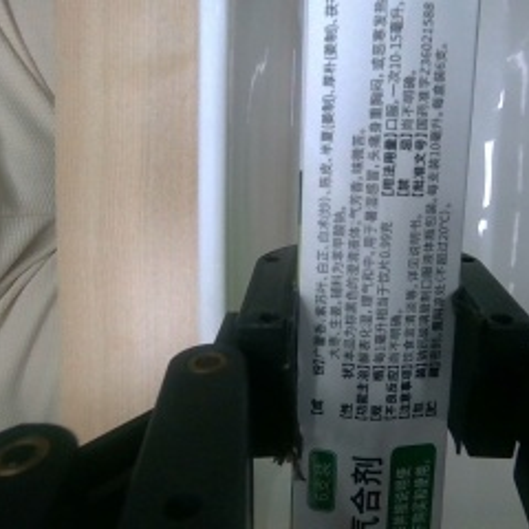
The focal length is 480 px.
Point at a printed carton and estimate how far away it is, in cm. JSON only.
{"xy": [384, 188], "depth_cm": 8.2}
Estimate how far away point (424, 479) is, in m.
0.090
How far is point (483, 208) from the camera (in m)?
0.260
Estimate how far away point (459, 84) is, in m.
0.079
